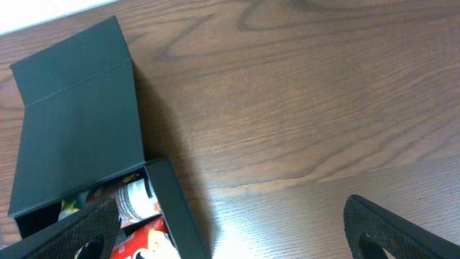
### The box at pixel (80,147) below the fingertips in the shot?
No.

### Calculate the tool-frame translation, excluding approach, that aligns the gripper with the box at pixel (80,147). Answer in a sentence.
Aligning the claw with the box at pixel (80,147) in the gripper's own frame takes 206 millimeters left and 86 millimeters down.

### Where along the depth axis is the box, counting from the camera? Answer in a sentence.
The box appears at a camera distance of 322 millimeters.

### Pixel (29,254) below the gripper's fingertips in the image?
Yes.

